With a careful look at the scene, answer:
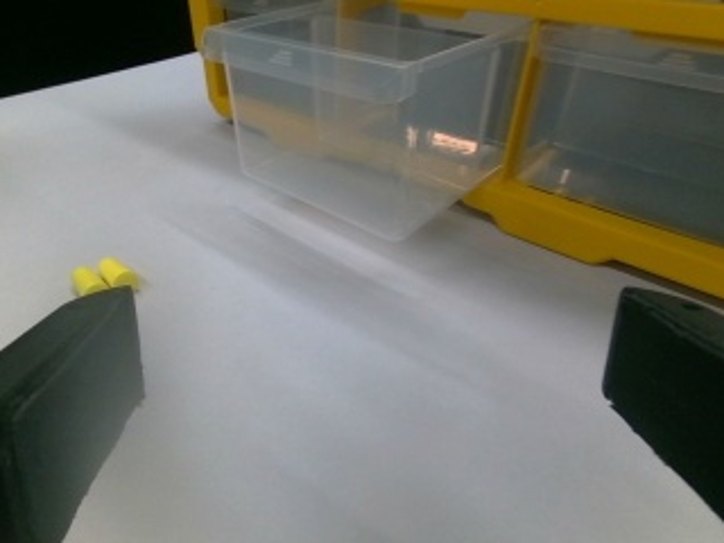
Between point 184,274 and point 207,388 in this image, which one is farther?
point 184,274

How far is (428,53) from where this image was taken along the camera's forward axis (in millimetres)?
269

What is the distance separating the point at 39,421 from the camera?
0.059 metres

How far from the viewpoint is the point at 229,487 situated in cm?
15.6

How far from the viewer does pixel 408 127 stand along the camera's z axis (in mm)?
194

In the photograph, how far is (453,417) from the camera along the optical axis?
0.181m

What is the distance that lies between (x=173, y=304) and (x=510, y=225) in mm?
181

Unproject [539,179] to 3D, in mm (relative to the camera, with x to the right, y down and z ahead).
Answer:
(94, -49, 269)

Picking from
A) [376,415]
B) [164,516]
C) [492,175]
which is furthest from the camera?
[492,175]

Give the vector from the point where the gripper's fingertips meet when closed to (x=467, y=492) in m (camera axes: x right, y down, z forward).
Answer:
(0.032, 0.064, 0.045)

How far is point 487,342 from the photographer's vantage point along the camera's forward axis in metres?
0.211

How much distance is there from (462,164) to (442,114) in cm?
4.0

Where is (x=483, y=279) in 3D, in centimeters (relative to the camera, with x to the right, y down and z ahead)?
(5.9, 0.4, 24.6)

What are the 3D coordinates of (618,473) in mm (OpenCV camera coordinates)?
(83, 66, 165)

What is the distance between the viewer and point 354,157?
0.215 metres

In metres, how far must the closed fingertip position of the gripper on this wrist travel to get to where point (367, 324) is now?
0.107

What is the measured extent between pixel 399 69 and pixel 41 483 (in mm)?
161

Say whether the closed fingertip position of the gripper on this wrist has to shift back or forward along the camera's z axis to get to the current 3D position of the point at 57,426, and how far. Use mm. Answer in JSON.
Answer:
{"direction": "back", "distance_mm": 50}

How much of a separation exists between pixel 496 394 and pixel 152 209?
0.222 meters

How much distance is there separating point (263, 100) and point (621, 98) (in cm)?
16.4

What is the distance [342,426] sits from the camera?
0.176 metres

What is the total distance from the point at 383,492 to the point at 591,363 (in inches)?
4.05

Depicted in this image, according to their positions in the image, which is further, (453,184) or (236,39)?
(453,184)

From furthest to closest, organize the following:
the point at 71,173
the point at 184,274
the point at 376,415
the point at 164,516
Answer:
the point at 71,173, the point at 184,274, the point at 376,415, the point at 164,516

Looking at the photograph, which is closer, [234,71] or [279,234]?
[234,71]

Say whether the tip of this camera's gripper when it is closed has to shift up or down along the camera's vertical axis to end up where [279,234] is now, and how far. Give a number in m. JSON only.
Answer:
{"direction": "up", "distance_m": 0.027}

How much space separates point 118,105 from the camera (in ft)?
1.447
